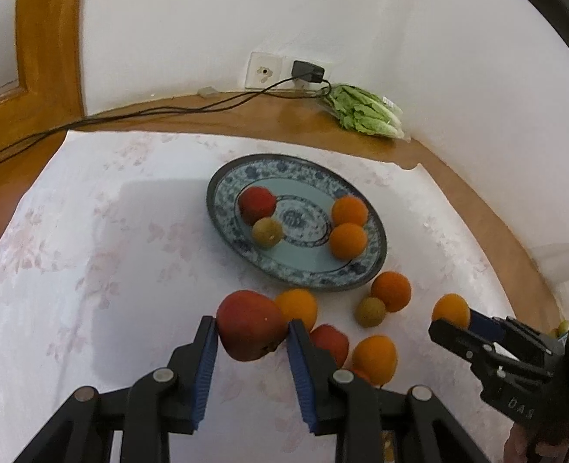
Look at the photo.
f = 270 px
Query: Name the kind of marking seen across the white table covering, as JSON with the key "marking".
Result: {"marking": "small dark specks"}
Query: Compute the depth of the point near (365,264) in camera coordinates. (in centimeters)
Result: 22.9
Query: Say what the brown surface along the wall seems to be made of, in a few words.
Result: Wood
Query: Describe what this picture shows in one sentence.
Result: A black gripper holds a round red fruit above a white-covered table with a plate and several orange, red and brownish fruits, while another gripper at the right holds an orange one.
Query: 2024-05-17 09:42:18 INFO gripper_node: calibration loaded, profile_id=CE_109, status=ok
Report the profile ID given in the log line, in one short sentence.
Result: The profile ID is CE_109.
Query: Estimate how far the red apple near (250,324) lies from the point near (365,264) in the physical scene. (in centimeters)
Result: 15.3
